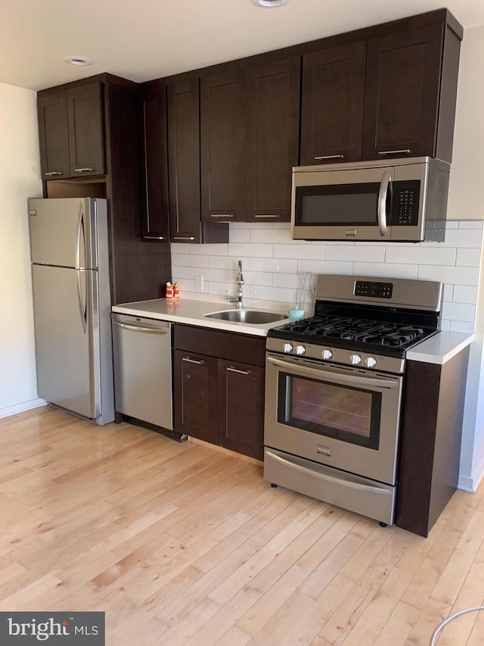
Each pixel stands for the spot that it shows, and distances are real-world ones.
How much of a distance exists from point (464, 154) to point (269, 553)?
226cm

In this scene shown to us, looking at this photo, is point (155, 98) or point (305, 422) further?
point (155, 98)

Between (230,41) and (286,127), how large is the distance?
0.56m

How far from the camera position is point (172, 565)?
2.24 metres

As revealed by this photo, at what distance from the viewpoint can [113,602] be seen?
2.01 m

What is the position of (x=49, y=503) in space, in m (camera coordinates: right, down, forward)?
(-1.06, 0.99, 2.74)

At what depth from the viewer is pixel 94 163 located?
3551 millimetres

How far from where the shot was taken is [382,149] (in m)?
2.61

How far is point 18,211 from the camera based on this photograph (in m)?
3.88

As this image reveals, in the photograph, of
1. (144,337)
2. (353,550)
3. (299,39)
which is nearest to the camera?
(353,550)

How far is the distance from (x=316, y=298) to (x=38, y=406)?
2534 mm

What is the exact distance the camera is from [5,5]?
7.85ft

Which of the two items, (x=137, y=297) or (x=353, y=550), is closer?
(x=353, y=550)

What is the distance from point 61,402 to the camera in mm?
3936

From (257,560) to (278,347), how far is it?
1.06 meters

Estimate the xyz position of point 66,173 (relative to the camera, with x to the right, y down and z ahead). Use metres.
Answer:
(-1.32, -1.12, 3.76)

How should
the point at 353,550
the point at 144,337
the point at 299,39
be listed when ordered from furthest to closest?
the point at 144,337 → the point at 299,39 → the point at 353,550

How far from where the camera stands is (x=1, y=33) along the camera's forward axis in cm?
273

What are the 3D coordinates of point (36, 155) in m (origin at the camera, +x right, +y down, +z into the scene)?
(-1.63, -1.33, 3.95)

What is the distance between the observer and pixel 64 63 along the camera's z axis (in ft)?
10.5

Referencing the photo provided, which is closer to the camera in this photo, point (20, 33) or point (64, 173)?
point (20, 33)

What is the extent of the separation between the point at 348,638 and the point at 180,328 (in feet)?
6.55

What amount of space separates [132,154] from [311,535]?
9.29 ft
